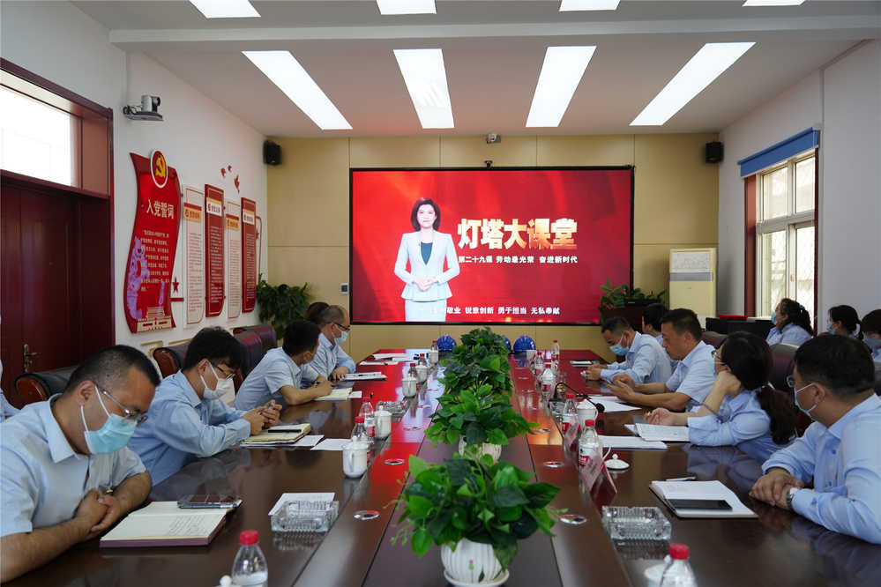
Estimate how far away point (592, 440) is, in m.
2.312
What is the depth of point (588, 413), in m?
3.055
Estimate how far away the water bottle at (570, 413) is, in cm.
291.3
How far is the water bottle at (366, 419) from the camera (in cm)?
286.9
